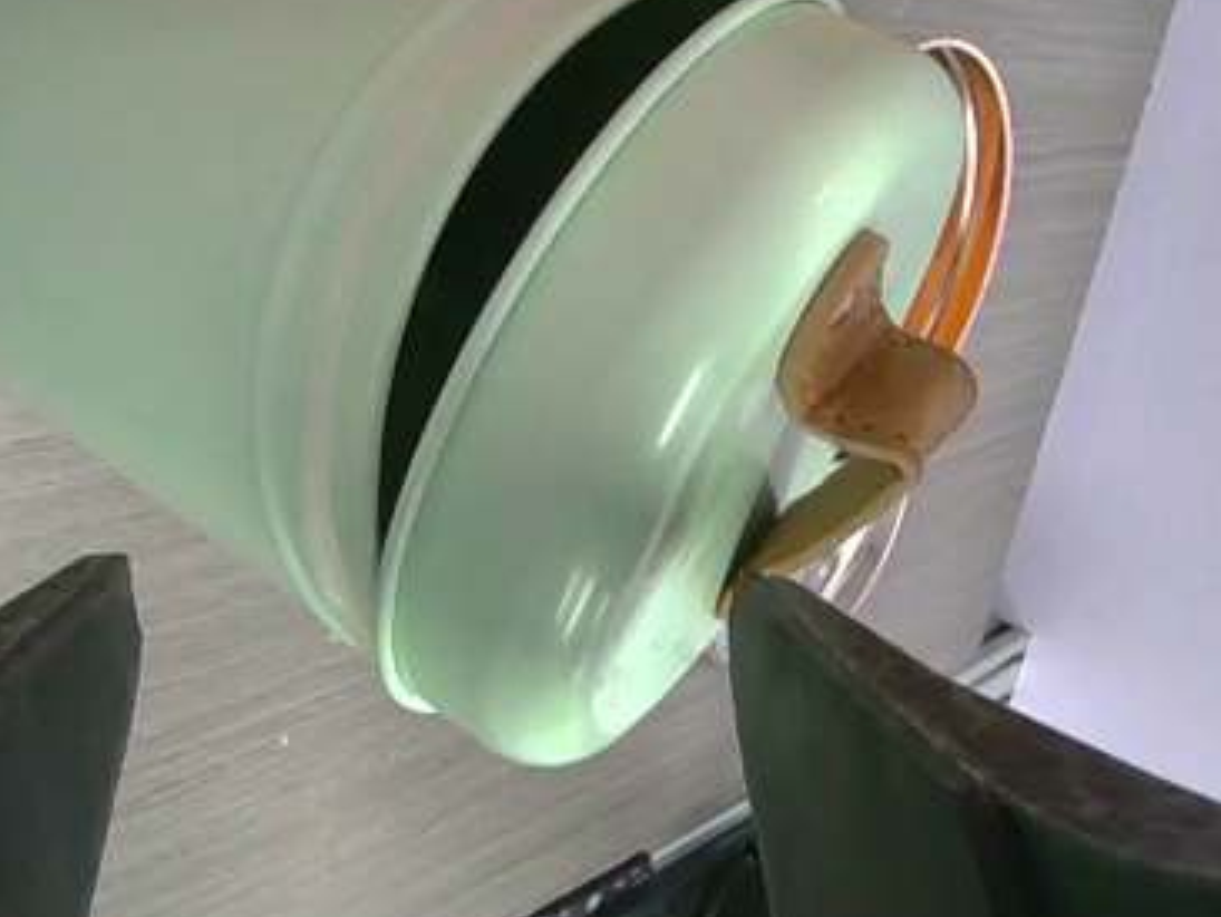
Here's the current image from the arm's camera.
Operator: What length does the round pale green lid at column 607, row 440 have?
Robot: 3.7 in end to end.
